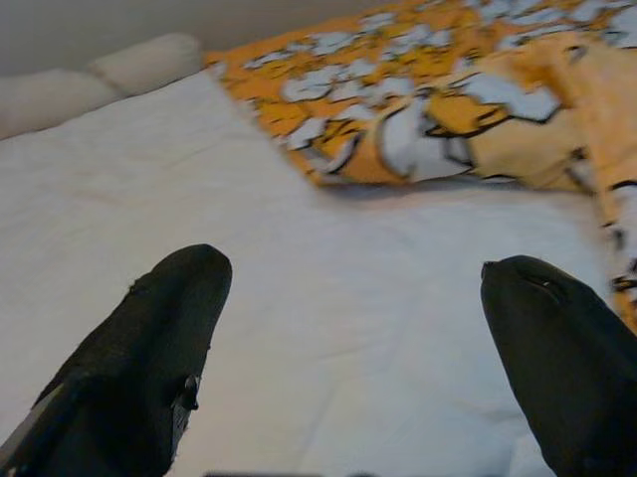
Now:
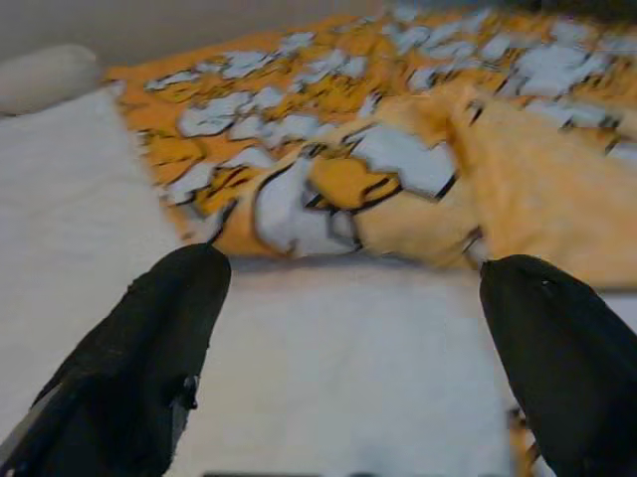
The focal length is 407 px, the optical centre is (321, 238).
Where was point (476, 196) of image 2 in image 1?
[579, 121]
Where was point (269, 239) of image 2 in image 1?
[391, 164]
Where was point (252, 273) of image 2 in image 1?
[371, 199]
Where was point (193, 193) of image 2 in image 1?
[309, 141]
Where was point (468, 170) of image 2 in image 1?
[569, 103]
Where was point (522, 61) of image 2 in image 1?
[615, 20]
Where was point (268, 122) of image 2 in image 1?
[365, 86]
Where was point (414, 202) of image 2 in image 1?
[523, 126]
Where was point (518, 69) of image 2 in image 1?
[612, 27]
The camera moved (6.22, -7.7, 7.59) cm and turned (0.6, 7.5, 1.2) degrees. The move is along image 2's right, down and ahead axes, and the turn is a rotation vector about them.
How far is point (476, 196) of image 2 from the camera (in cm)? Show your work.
Same point in image 1: (579, 121)
Lens distortion: small
Without the rotation = (579, 121) rotated by (-0.6, -7.5, -1.2) degrees = (507, 129)
Shift in y = 129 - 196 = -67 px
Pixels from centre = 129 - 238 = -109 px
Depth = (focal length * move down - pixels from centre * move ahead) / shift = (407 * (-7.7) - (-109) * 7.59) / (-67) = (-3133.9 - (-827.31)) / (-67) = -2306.59 / (-67) = 34.4 cm
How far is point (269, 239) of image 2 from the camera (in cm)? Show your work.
Same point in image 1: (391, 164)
Lens distortion: small
Without the rotation = (391, 164) rotated by (-0.6, -7.5, -1.2) degrees = (335, 168)
Shift in y = 168 - 239 = -71 px
Pixels from centre = 168 - 238 = -70 px
Depth = (focal length * move down - pixels from centre * move ahead) / shift = (407 * (-7.7) - (-70) * 7.59) / (-71) = (-3133.9 - (-531.3)) / (-71) = -2602.6 / (-71) = 36.7 cm
